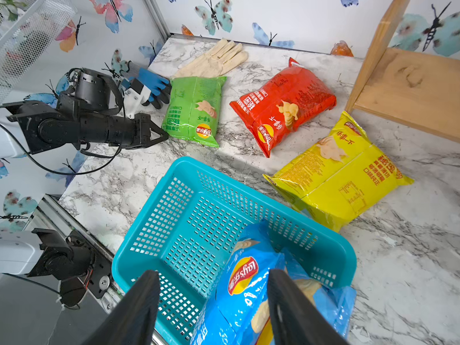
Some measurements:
### What's the move from fingertips to the red bag seen at (294, 96), per gripper axis?
19 centimeters right, 4 centimeters up and 39 centimeters forward

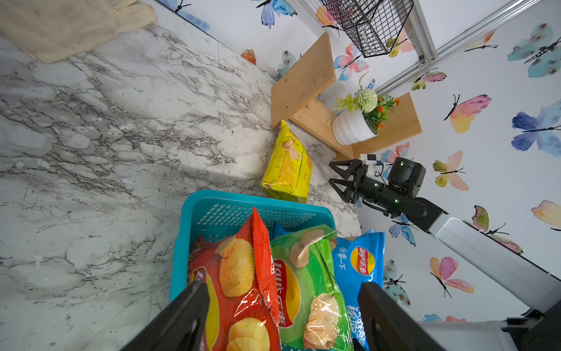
### What's the move from fingertips to the green bag seen at (312, 307), per gripper axis?
4 centimeters right, 15 centimeters down and 9 centimeters forward

